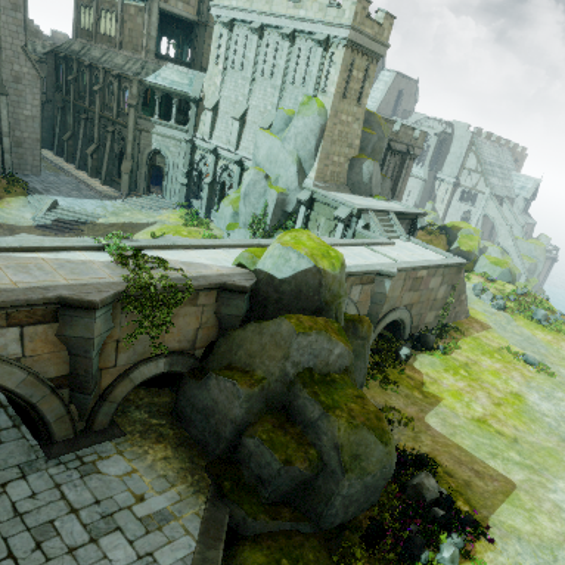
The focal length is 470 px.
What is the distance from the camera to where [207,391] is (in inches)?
607

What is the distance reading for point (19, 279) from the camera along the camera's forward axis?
1344 centimetres

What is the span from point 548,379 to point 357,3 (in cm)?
2503

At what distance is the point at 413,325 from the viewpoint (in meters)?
28.1

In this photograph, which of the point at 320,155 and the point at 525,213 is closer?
the point at 320,155

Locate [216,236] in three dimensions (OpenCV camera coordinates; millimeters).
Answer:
(-4473, -2941, 34246)

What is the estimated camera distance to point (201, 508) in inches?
513

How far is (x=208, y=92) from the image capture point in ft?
133

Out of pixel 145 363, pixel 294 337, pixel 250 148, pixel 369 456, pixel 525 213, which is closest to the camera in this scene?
pixel 369 456

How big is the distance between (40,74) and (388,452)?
41.1 m

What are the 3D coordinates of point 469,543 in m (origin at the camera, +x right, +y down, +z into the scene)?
(5.90, 8.20, 13.37)

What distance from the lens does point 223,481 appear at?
45.3 ft

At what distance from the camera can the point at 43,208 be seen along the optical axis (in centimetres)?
3597

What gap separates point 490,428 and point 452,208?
57.0 meters

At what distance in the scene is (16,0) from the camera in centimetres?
3901

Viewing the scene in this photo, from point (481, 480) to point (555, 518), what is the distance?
2801 mm

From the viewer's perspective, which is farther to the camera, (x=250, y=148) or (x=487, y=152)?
(x=487, y=152)

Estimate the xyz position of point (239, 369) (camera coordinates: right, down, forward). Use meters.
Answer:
(-1.36, 2.89, 15.29)

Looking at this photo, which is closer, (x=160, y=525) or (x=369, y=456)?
(x=160, y=525)

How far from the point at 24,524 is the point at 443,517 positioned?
11657 mm

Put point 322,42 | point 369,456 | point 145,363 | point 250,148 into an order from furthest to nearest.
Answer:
1. point 250,148
2. point 322,42
3. point 145,363
4. point 369,456

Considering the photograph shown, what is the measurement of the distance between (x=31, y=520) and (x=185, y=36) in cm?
5478

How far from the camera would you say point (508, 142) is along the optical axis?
7784cm
